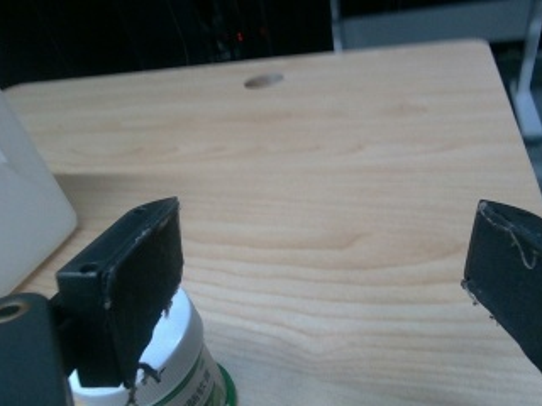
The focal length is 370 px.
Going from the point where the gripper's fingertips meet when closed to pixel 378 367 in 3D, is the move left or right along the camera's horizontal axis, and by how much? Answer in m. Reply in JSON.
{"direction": "right", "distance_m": 0.029}

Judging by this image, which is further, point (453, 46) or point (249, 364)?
point (453, 46)

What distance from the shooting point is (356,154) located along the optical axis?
0.275m

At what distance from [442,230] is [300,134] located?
0.520ft

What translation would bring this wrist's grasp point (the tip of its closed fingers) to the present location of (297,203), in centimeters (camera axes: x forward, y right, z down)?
(12.9, 0.4, -0.6)

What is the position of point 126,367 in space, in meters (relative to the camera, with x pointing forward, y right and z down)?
(0.071, -0.027, 0.031)

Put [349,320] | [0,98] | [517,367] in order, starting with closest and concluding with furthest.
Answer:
[517,367], [349,320], [0,98]

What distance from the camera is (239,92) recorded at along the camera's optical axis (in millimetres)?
435

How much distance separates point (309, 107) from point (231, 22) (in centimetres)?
161.7

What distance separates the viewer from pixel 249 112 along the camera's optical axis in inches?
14.94

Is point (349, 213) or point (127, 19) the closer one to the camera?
point (349, 213)

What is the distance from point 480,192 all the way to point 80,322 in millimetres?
219

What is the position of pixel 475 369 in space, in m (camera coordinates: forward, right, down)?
(0.135, 0.078, 0.063)

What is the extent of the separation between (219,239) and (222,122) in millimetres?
180

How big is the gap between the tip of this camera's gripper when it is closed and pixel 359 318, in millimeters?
74

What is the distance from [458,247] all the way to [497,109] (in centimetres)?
16.8

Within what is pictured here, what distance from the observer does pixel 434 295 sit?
16.5 cm

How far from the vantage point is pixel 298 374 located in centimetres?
14.8

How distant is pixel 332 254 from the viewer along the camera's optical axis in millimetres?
198

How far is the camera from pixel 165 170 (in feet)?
1.036

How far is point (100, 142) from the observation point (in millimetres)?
394

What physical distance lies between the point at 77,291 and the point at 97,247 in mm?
11

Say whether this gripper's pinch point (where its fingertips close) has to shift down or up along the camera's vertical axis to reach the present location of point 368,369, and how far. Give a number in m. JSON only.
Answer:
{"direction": "down", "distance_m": 0.060}

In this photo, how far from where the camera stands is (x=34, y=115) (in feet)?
1.716

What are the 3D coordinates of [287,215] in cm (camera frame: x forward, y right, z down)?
(23.2, 1.1, 0.8)

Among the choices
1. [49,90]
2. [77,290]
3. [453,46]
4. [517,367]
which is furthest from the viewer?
[49,90]

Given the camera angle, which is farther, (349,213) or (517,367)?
(349,213)
